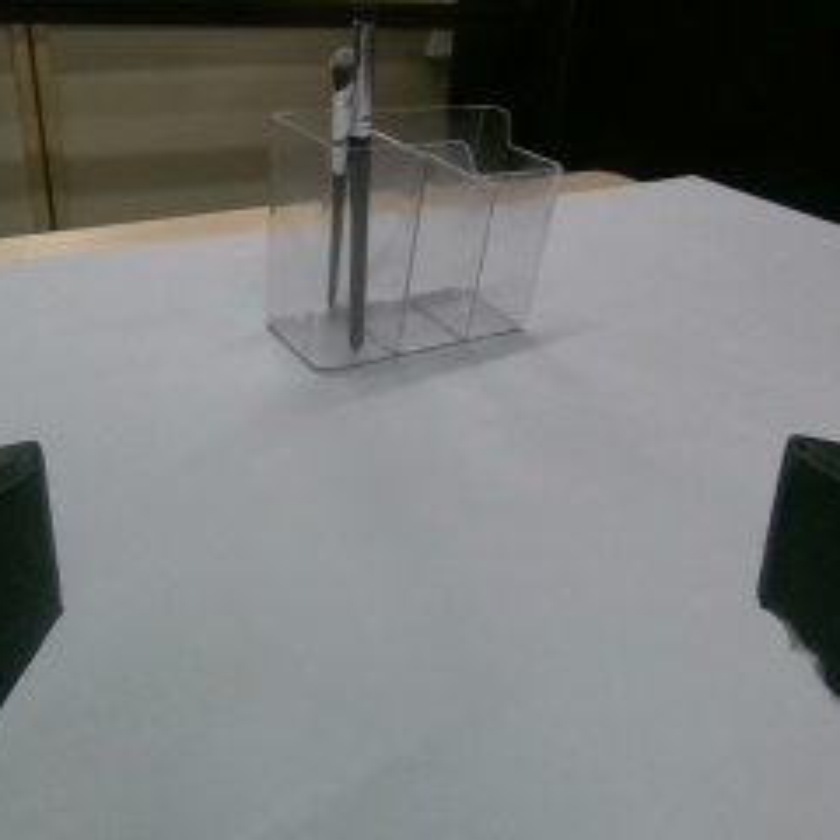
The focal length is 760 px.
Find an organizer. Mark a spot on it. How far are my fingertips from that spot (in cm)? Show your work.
Where the fingertips would meet: pixel (398, 470), depth ≈ 11.4 cm
Organizer: pixel (463, 190), depth ≈ 32.8 cm
Ahead = object depth - fingertip depth = 32.8 - 11.4 = 21.4 cm
Right of the fingertips ≈ 4.7 cm
Down from the fingertips ≈ -10.7 cm
Straight-line distance = sqrt(ahead^2 + right^2 + down^2) = sqrt(21.4^2 + 4.7^2 + (-10.7)^2) = 24.4 cm
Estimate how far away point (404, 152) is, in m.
0.303
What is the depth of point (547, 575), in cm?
24.7
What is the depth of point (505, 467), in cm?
29.6
